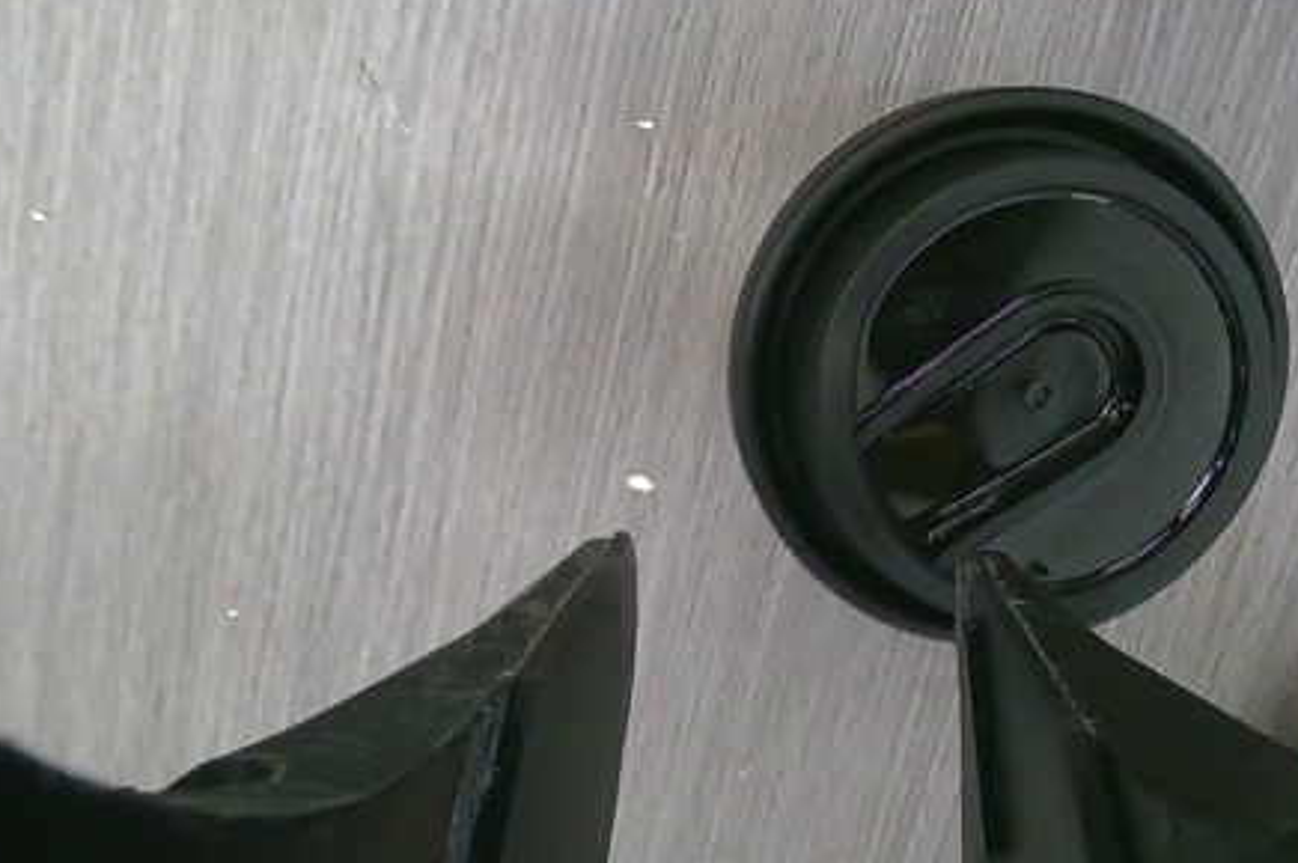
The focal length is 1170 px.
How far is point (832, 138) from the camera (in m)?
0.258
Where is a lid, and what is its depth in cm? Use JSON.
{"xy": [1010, 334], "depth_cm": 16.6}
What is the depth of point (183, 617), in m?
0.263
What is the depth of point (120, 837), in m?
0.043
